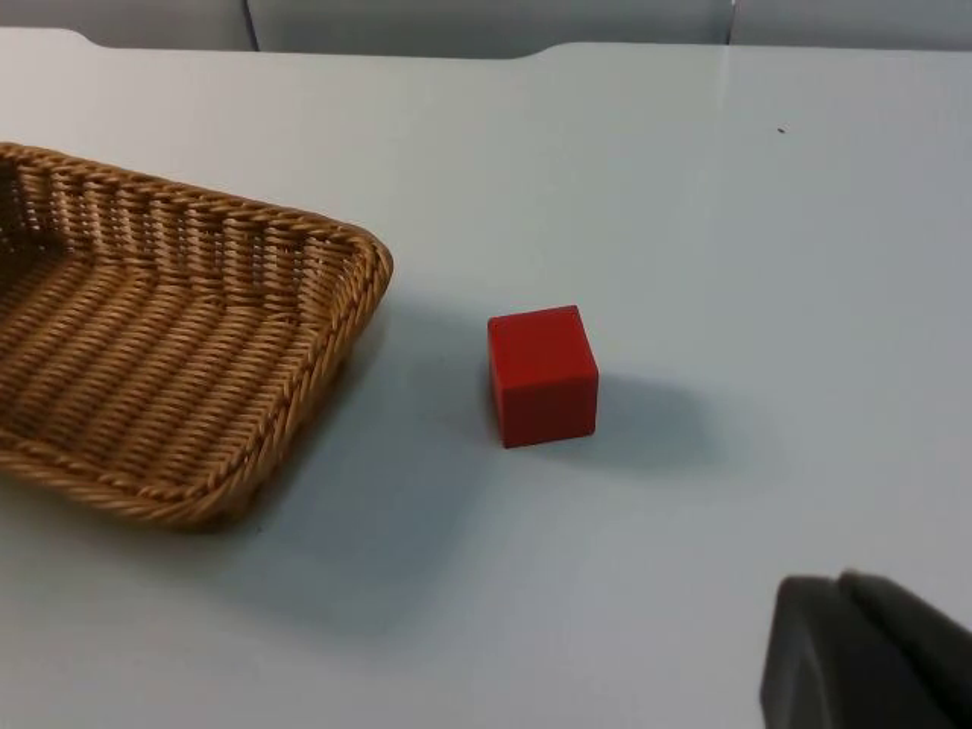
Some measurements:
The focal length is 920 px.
Operator: Determine the physical width of the cube near column 542, row 374. [cm]
Robot: I'd put it at 5.4cm.
Operator: what depth is the cube near column 542, row 374 at
[cm]
Robot: It's 46.0cm away.
